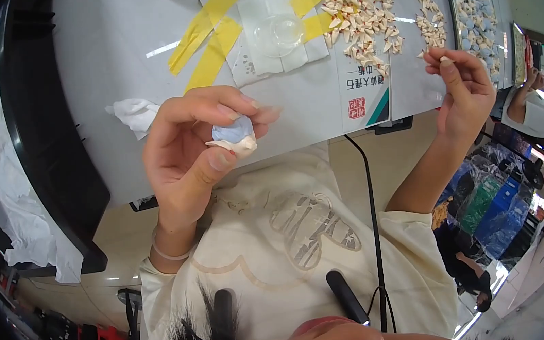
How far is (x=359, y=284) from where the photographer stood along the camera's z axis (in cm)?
16.8

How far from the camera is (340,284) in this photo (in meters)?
0.170

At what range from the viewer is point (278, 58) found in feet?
0.518

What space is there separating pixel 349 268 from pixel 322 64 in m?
0.202

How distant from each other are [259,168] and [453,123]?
0.261 metres

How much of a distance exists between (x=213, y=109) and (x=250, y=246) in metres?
0.161

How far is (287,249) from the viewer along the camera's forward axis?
0.211 meters

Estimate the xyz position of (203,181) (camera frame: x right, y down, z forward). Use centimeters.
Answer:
(-4.1, 0.7, 11.9)

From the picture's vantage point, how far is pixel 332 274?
178 millimetres

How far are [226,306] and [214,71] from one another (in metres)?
0.212

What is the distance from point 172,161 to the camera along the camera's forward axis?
0.131 m

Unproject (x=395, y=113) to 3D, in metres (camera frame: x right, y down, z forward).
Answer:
(0.153, -0.069, 0.220)

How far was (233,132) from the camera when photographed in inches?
4.28

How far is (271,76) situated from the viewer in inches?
6.67

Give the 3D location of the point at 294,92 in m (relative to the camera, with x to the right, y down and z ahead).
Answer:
(0.020, -0.072, 0.185)

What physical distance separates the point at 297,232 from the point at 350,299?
9.6 centimetres

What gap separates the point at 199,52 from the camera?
0.143 meters
